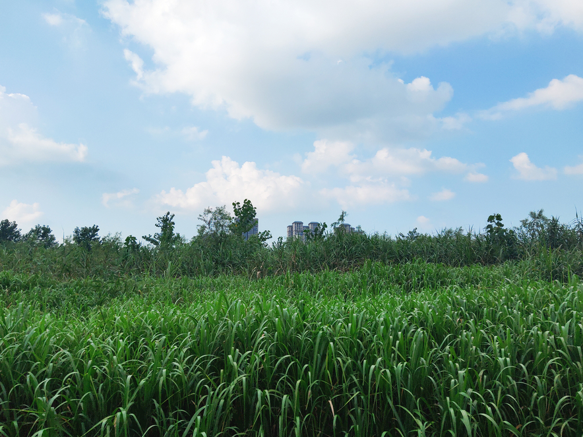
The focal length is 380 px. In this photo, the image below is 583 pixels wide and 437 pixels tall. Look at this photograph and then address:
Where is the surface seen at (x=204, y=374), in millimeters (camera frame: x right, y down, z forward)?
(-620, 1115, 2693)

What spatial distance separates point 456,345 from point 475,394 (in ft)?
2.32

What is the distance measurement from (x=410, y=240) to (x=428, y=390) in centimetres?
796

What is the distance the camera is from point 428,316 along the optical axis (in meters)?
3.52

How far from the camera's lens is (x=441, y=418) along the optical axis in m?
2.45

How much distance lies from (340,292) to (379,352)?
10.2 ft

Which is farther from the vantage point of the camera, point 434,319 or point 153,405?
point 434,319

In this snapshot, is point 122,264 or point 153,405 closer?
point 153,405

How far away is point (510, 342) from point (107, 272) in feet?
28.5

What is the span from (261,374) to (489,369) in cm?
172

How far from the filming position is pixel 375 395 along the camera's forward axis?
7.93 feet

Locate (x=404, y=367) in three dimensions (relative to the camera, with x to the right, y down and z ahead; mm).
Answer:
(808, 1067, 2656)

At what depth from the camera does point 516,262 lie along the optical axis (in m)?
8.64

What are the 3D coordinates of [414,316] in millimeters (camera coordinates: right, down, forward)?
(1194, 957, 3615)

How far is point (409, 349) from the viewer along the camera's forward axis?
2967 mm

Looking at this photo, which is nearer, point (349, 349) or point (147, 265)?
point (349, 349)

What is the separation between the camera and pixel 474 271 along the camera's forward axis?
7293 mm

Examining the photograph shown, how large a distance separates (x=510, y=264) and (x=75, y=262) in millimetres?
10454

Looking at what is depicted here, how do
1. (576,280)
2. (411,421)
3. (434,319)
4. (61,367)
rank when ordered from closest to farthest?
(411,421) < (61,367) < (434,319) < (576,280)

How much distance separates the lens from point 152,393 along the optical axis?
8.51ft

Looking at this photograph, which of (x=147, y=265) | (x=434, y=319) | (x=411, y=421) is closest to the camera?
(x=411, y=421)

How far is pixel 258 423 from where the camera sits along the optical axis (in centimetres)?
249

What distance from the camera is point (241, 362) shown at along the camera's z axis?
2.71 meters
